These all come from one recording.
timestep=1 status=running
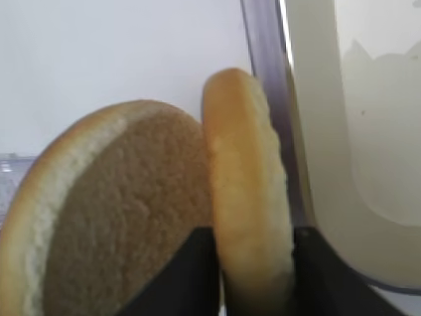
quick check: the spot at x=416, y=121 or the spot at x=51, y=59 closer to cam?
The spot at x=416, y=121.
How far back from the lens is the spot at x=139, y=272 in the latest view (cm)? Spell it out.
Fifteen centimetres.
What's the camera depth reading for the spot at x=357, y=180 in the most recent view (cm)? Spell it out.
Seventeen centimetres.
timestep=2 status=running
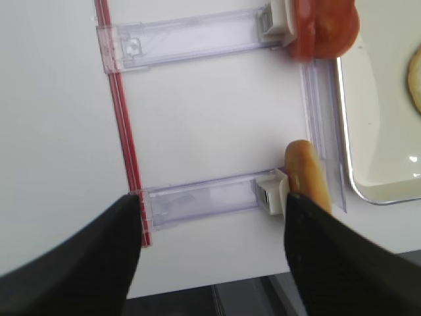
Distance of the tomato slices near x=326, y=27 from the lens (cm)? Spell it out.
Twenty-four centimetres.
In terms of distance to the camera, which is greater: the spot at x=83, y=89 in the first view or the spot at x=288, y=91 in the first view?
The spot at x=83, y=89 in the first view.
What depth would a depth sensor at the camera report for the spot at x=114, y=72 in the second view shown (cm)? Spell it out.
Twenty-eight centimetres.
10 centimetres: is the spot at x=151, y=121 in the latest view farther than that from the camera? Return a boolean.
True
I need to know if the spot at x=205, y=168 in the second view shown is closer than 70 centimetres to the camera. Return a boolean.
True
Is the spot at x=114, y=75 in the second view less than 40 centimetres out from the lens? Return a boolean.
True
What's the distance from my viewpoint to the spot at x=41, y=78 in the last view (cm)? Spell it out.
Twenty-seven centimetres.
